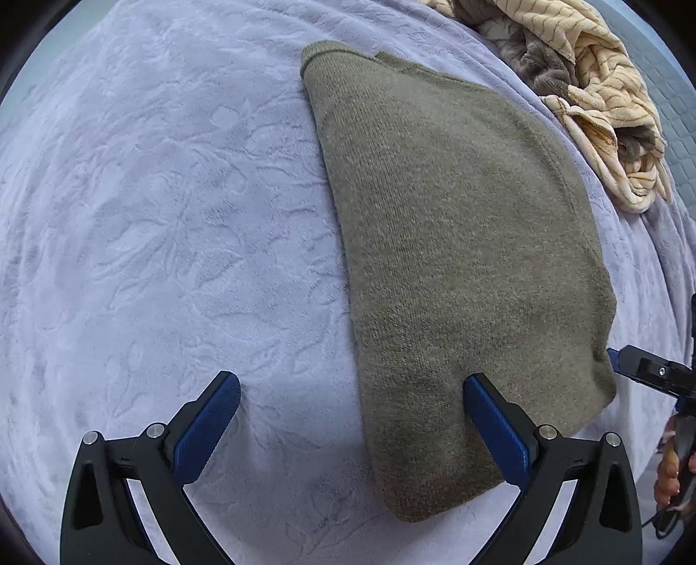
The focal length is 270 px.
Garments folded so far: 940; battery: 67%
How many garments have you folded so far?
940 garments
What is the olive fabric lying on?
The olive fabric is lying on a pale lavender cover with an embossed pattern.
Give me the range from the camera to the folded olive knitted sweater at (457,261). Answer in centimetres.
About 10.7 cm.
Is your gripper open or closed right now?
My gripper is open, with its two fingers spread apart.
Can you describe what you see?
I see a piece of olive fabric lying on a pale lavender embossed cover, with a bunched cream and grey striped cloth at the top right and another gripper reaching in from the right.
